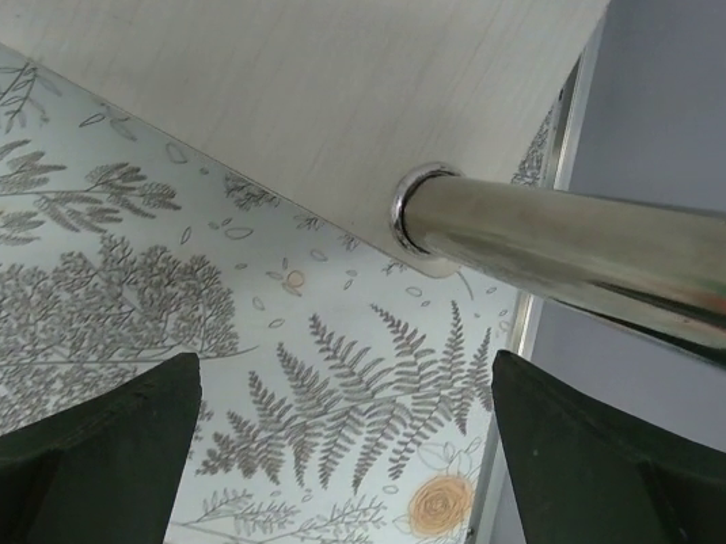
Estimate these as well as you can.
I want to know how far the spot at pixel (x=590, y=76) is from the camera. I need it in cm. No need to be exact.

About 28 cm.

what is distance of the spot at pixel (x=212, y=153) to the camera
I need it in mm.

Estimated at 146 mm.

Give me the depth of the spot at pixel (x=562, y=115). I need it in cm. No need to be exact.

I'd estimate 27 cm.

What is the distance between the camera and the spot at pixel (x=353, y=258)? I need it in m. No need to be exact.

Roughly 0.24 m from the viewpoint.

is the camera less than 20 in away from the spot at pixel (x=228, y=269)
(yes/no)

yes

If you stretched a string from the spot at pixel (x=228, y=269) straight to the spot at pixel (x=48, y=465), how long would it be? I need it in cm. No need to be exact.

I'd say 15 cm.

